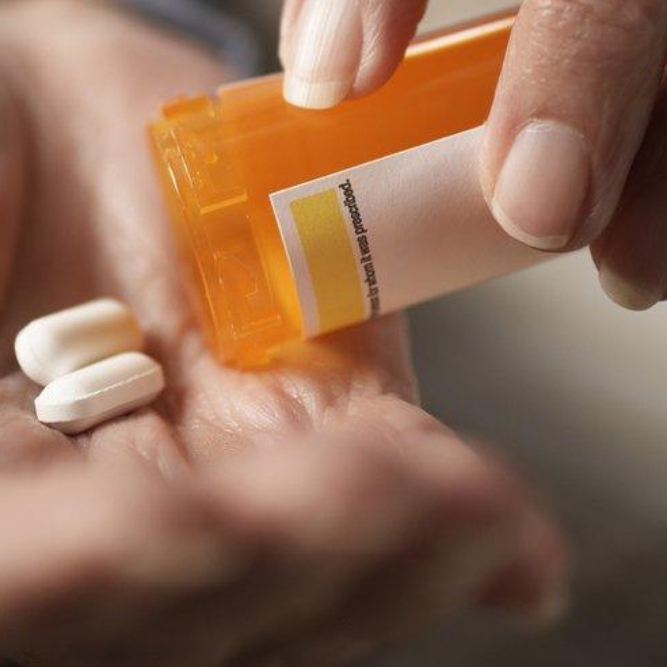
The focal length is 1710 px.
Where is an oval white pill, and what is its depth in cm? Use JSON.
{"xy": [100, 392], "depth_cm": 21.6}
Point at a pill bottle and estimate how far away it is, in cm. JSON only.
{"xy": [346, 191], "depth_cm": 21.5}
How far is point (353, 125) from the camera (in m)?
0.22
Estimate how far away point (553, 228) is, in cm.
20.8
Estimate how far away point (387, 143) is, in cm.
21.8
